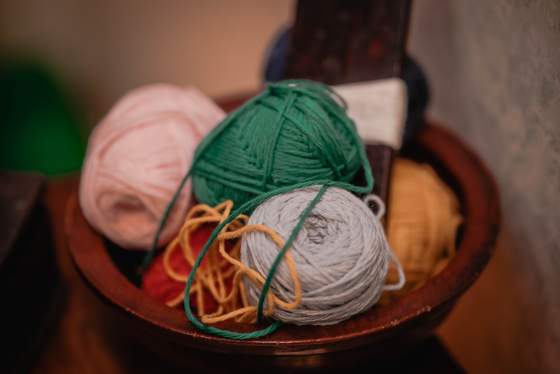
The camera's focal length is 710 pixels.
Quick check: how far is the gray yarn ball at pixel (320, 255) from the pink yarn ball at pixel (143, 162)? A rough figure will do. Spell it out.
Thirteen centimetres
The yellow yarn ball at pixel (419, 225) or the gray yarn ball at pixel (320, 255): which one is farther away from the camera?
The yellow yarn ball
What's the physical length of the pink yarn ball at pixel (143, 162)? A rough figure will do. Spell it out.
Ten centimetres
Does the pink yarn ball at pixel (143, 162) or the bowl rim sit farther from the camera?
The pink yarn ball
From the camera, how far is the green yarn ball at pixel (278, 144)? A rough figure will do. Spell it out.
Thirty-nine centimetres
